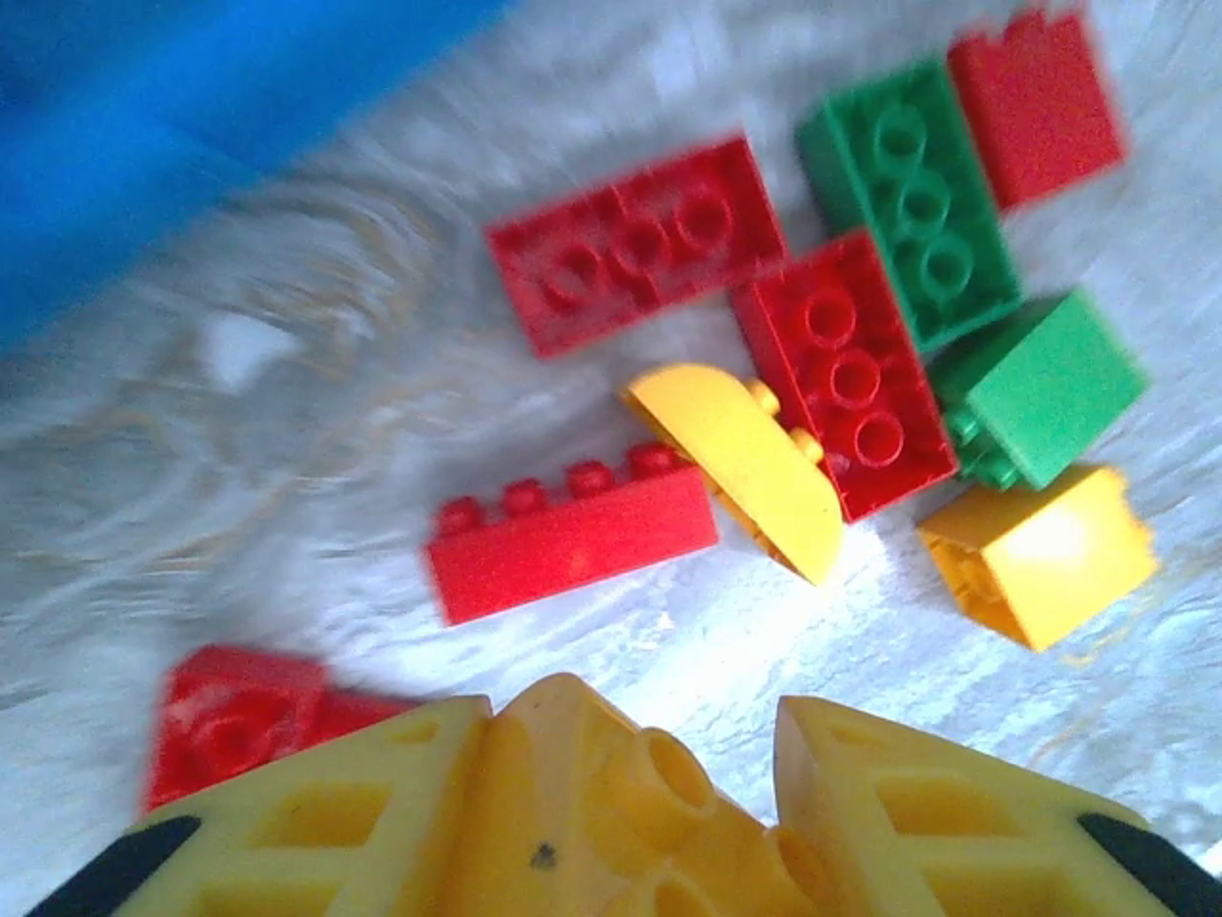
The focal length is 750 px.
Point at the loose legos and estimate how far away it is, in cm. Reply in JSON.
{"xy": [764, 363], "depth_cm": 18.8}
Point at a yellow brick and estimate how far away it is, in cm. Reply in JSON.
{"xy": [573, 793], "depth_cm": 6.9}
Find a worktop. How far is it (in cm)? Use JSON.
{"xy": [287, 421], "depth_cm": 18.4}
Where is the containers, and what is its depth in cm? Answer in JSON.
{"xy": [172, 134], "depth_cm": 12.7}
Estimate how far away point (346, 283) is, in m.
0.183
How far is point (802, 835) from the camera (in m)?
0.076
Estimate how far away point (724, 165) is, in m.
0.174
